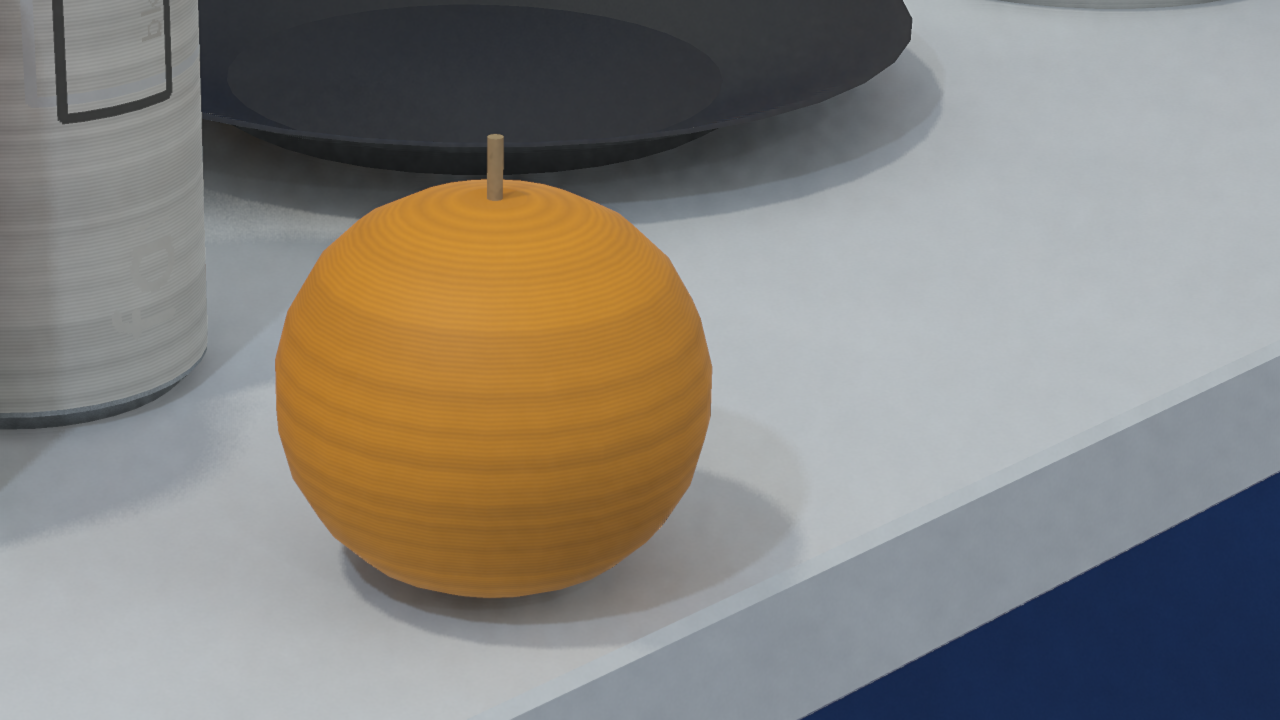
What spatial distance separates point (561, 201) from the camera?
1.689ft

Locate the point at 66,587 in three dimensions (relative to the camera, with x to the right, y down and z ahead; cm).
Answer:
(-9.3, 3.7, 52.7)

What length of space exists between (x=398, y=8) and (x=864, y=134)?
138mm

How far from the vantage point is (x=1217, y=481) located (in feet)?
2.074

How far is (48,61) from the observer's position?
1.824 feet

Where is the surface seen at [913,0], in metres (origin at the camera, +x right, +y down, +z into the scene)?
(0.072, -0.094, 0.854)

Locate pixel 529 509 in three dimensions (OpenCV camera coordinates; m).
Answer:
(-0.017, 0.023, 0.495)

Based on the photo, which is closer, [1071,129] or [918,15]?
[1071,129]

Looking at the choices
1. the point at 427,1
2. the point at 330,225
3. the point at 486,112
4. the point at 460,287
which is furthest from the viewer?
the point at 427,1

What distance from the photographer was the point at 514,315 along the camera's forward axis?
492 mm

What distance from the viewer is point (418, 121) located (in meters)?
0.739

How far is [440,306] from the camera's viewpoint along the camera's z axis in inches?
19.40

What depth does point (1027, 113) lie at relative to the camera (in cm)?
76.8

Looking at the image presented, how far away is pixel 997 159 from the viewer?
73.6 centimetres

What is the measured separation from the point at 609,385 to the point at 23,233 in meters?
0.128

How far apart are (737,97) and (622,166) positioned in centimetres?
4.1

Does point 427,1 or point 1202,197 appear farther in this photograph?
point 427,1

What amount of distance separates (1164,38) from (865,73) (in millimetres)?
132

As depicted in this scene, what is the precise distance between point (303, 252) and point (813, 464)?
14.2 centimetres

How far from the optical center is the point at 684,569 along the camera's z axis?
53.8 cm

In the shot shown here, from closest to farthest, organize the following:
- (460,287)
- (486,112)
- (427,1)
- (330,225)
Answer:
1. (460,287)
2. (330,225)
3. (486,112)
4. (427,1)

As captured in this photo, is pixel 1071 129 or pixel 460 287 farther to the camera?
pixel 1071 129

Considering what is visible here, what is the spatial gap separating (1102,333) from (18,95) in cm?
21.7
